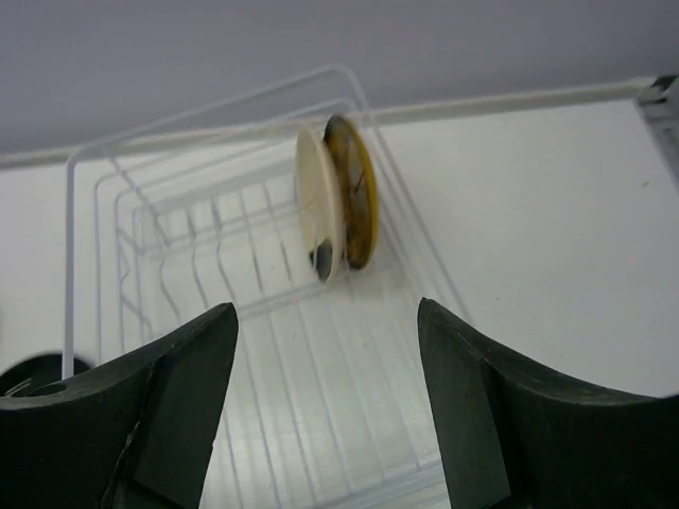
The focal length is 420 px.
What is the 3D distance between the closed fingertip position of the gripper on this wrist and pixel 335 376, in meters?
0.272

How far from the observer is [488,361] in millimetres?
89

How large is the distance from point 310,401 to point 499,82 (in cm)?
44.9

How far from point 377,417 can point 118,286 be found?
32.3 cm

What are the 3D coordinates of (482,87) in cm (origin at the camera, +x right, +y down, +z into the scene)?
(18.2, -22.0, 53.7)

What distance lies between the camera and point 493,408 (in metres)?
0.076

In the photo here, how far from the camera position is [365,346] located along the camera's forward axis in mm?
415

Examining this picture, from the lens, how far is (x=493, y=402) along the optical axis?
2.98 inches

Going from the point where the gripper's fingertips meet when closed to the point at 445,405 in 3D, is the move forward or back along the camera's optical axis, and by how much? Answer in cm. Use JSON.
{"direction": "back", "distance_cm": 3.7}

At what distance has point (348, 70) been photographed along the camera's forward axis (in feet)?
1.670

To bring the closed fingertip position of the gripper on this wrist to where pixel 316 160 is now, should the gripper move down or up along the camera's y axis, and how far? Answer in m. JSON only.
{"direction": "up", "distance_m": 0.106}

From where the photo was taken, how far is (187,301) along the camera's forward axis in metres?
0.460

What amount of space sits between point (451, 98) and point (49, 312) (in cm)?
55.7

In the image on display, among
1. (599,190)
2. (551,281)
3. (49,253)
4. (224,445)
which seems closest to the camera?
(224,445)

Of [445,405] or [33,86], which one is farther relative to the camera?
[33,86]

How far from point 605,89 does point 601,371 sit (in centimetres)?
37.3

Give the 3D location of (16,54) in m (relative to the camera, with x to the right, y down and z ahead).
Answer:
(-0.373, -0.233, 0.476)

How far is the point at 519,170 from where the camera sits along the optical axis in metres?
0.491

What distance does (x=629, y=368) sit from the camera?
0.377 meters

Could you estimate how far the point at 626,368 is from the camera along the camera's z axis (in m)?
0.377

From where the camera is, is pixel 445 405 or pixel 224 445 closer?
pixel 445 405

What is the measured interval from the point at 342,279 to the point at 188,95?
0.316 meters

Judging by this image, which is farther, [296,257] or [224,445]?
[296,257]

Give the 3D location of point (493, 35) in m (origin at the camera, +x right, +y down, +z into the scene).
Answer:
(0.174, -0.253, 0.473)

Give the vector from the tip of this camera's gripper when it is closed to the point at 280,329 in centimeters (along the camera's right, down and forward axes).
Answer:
(-5.7, 5.5, 28.4)

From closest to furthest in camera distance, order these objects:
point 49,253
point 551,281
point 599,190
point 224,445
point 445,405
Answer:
point 445,405 → point 224,445 → point 551,281 → point 599,190 → point 49,253

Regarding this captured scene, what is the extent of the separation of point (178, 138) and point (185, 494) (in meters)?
0.565
